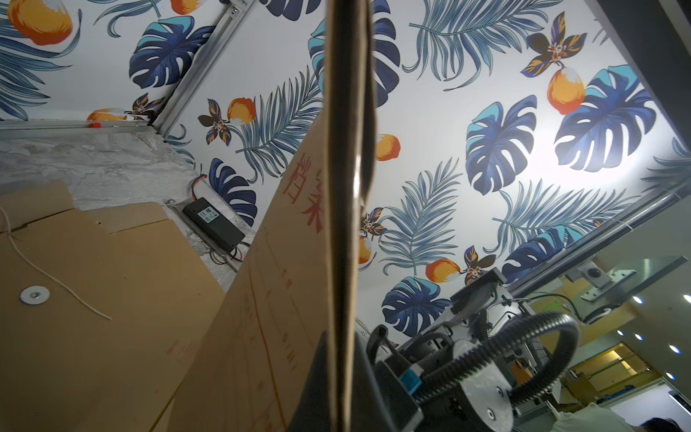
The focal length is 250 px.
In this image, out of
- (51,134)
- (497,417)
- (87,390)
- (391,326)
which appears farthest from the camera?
(391,326)

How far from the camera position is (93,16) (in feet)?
1.289

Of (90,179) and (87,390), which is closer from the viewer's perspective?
(87,390)

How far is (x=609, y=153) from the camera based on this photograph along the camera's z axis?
0.606 meters

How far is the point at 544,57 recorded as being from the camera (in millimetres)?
563

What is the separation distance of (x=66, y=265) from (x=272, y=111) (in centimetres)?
51.0

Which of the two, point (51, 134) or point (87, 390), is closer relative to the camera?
point (87, 390)

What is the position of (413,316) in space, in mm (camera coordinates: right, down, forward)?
(219, 303, 822)

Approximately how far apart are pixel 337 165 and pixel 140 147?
73.5 centimetres

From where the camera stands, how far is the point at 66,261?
0.354 m

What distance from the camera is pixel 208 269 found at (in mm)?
530

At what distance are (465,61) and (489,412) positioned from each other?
2.137 ft

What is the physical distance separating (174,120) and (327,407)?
870 mm

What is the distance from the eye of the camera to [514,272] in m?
0.728

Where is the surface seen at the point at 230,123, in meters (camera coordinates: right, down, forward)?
(-0.332, -0.250, 0.704)

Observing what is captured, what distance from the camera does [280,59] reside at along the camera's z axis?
25.01 inches

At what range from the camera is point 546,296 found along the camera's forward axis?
71.5 cm

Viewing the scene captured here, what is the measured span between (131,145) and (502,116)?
895 millimetres

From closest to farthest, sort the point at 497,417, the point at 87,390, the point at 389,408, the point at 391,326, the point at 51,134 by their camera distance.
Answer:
the point at 389,408, the point at 497,417, the point at 87,390, the point at 51,134, the point at 391,326

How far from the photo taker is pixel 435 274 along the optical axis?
0.765m

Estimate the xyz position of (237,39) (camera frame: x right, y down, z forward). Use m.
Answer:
(-0.284, -0.436, 0.632)

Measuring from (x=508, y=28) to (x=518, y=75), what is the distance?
0.327 ft

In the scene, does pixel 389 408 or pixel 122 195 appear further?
pixel 122 195
